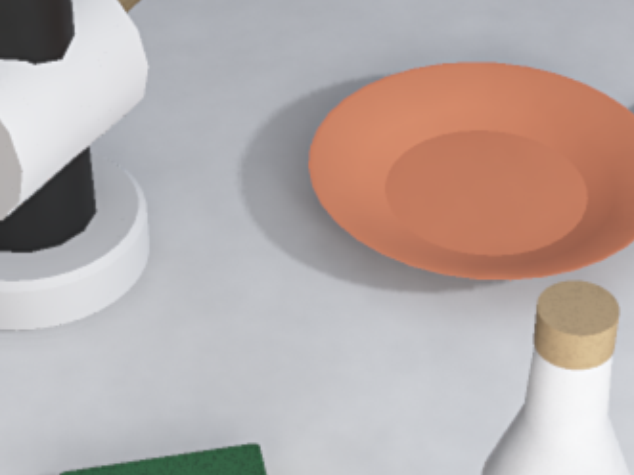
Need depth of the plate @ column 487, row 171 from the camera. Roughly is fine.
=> 106 centimetres from the camera.
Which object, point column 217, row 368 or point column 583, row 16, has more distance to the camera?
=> point column 583, row 16
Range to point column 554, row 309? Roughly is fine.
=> The depth is 63 centimetres.
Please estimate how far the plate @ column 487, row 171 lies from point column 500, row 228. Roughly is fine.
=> The distance is about 6 centimetres.
